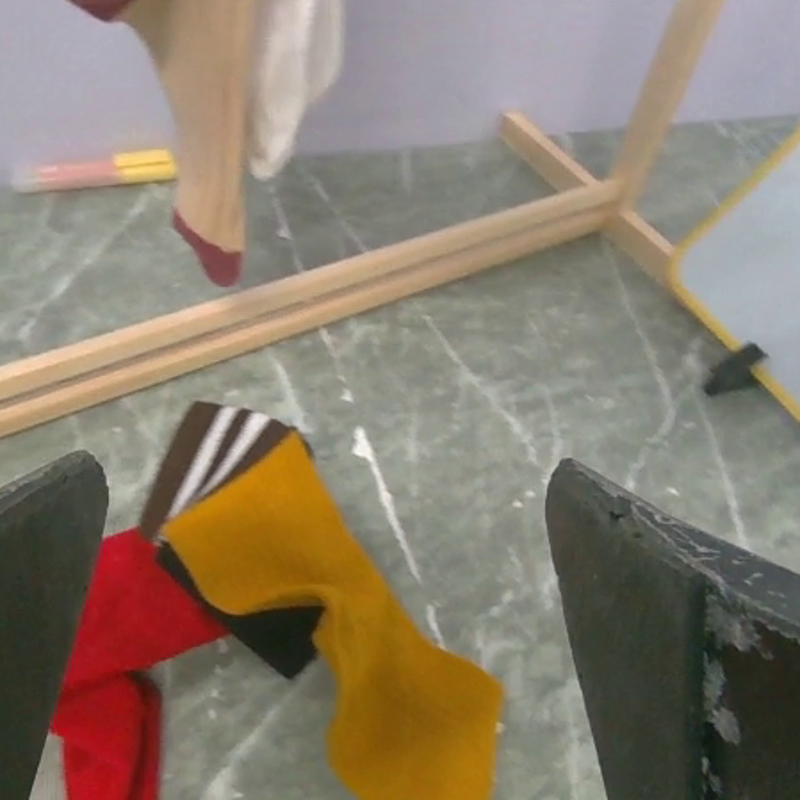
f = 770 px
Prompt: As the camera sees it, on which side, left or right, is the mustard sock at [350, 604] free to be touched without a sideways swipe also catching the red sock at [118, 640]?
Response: Right

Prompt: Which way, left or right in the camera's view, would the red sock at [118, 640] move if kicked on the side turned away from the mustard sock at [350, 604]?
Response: Right

